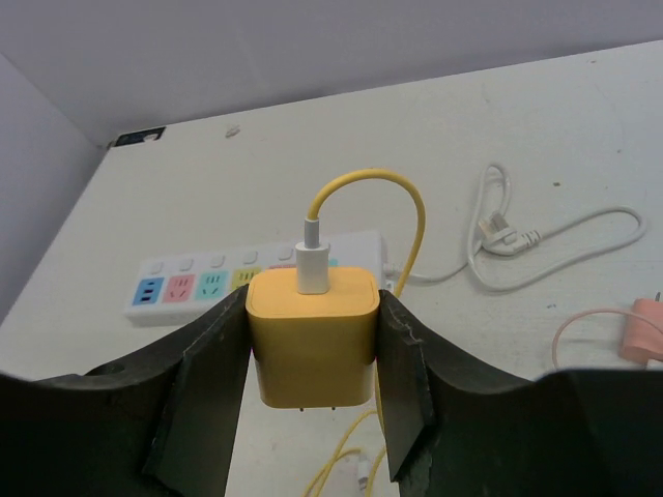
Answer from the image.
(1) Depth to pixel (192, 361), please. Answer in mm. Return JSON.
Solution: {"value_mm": 82}
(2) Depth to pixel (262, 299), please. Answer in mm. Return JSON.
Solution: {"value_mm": 127}
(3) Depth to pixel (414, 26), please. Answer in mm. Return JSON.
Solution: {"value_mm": 524}
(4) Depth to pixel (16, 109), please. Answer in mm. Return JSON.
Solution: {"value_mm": 643}
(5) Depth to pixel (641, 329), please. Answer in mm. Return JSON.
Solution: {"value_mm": 296}
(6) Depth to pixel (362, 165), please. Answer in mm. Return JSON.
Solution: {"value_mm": 517}
